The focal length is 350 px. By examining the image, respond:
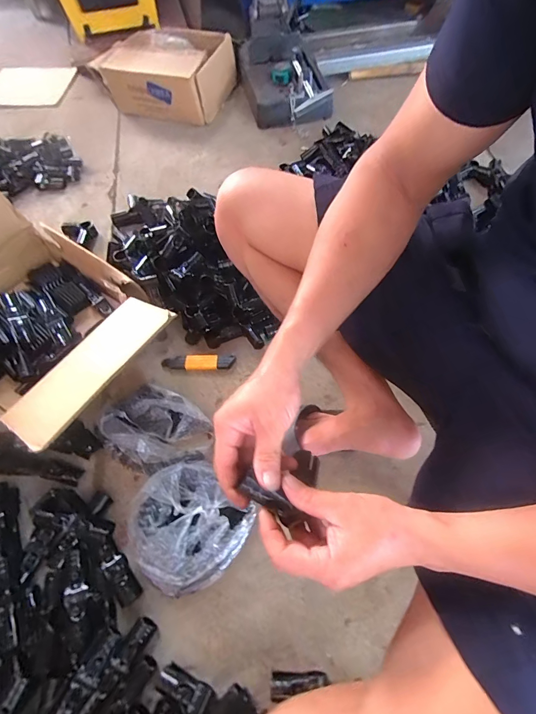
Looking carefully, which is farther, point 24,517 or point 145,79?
point 145,79

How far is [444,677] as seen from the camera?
26.6 cm

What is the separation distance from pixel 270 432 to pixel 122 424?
44.9cm

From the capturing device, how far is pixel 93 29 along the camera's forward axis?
1.399 metres

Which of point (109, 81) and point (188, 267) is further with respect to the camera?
point (109, 81)

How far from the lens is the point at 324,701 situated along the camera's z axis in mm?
337

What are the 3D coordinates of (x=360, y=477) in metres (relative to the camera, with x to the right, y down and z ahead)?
(0.172, 0.225, 0.615)

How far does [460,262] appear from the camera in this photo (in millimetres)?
379

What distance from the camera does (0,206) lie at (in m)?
0.774

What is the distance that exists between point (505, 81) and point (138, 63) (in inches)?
49.60

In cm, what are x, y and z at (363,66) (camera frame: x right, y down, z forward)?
(34.6, -103.2, 128.4)

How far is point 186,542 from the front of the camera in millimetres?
556

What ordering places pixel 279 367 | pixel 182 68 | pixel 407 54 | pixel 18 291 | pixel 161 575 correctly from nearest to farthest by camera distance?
pixel 279 367
pixel 161 575
pixel 18 291
pixel 182 68
pixel 407 54

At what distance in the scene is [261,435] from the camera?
0.330 metres

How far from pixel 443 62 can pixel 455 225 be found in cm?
19.7

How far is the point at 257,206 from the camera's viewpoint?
18.68 inches

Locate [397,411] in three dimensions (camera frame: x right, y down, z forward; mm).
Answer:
(196, 83, 504)

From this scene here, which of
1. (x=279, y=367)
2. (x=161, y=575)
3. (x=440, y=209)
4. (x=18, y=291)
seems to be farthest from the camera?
(x=18, y=291)

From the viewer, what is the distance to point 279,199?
46.6 centimetres

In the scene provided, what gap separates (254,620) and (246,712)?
4.25 inches

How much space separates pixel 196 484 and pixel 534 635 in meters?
0.476

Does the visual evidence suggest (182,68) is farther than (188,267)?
Yes

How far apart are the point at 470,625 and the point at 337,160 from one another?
1012mm
